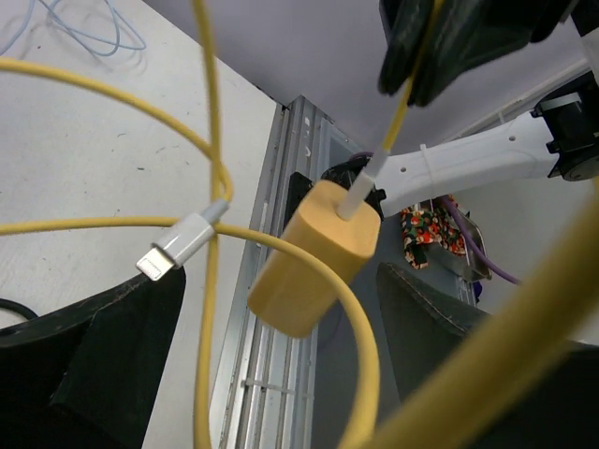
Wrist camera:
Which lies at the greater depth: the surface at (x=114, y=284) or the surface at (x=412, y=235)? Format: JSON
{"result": "surface at (x=412, y=235)"}

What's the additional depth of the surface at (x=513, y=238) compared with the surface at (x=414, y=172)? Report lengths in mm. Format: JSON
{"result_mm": 1773}

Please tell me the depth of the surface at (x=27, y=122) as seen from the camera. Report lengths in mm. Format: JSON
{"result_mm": 359}

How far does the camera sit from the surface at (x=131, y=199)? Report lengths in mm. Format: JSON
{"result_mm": 399}

